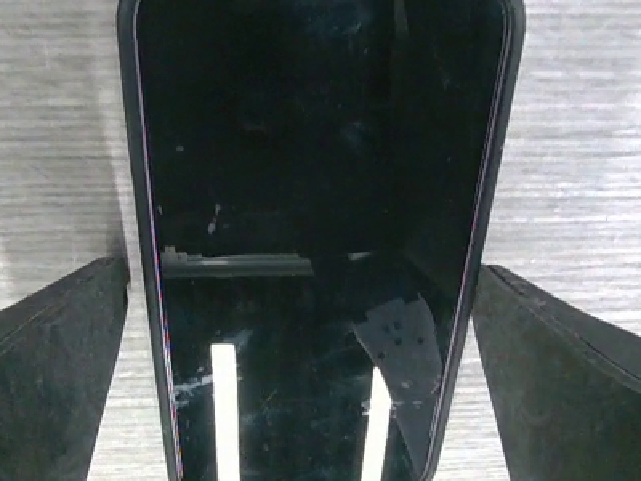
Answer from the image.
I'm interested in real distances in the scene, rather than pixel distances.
The estimated distance from point (x=362, y=358) to point (x=303, y=145) is 5.9 cm.
Point (x=479, y=71) is at a depth of 12.4 cm.
Weighing point (x=64, y=353) against point (x=362, y=358) for camera distance, the nearer is point (x=64, y=353).
Point (x=415, y=404) lies at a distance from point (x=98, y=172) of about 9.9 cm.
The distance between the lens and point (x=303, y=145) is 12.7 cm.
The range from the camera to point (x=98, y=172) is 13.6 cm.
Comparing how far point (x=185, y=48) and point (x=415, y=404) are from the camera, the farther is point (x=415, y=404).
